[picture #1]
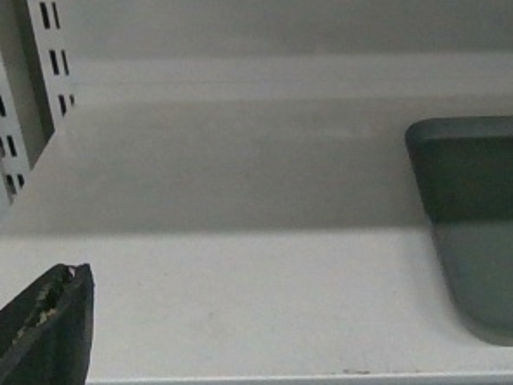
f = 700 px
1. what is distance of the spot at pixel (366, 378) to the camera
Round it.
The spot at pixel (366, 378) appears at a camera distance of 41 centimetres.
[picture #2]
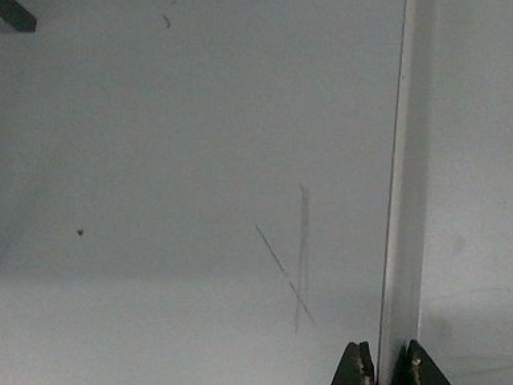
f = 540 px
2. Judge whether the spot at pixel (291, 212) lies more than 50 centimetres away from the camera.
Yes.
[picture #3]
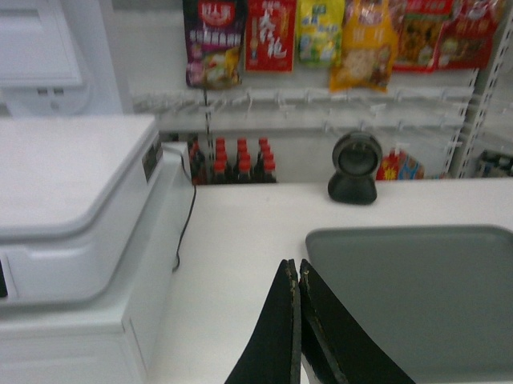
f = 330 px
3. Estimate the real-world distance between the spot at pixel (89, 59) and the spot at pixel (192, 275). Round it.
The 3D distance between the spot at pixel (89, 59) and the spot at pixel (192, 275) comes to 36 centimetres.
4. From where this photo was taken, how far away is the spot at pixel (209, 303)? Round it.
Relative to the camera, the spot at pixel (209, 303) sits at a depth of 42 centimetres.
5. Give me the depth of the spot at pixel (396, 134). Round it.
The depth of the spot at pixel (396, 134) is 112 centimetres.
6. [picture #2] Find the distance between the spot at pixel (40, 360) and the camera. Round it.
The spot at pixel (40, 360) appears at a camera distance of 93 centimetres.
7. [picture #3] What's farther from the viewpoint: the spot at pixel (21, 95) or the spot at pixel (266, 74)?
Between the spot at pixel (21, 95) and the spot at pixel (266, 74), the object deeper in the scene is the spot at pixel (266, 74).
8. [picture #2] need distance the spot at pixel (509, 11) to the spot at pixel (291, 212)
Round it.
Taking depth into account, the spot at pixel (509, 11) and the spot at pixel (291, 212) are 89 centimetres apart.
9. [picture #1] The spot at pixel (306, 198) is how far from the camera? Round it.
The scene depth at the spot at pixel (306, 198) is 55 centimetres.
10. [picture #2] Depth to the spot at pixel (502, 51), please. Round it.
The distance from the camera to the spot at pixel (502, 51) is 11 centimetres.
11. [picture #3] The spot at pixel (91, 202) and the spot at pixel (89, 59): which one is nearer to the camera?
Measured from the camera, the closer of the spot at pixel (91, 202) and the spot at pixel (89, 59) is the spot at pixel (91, 202).
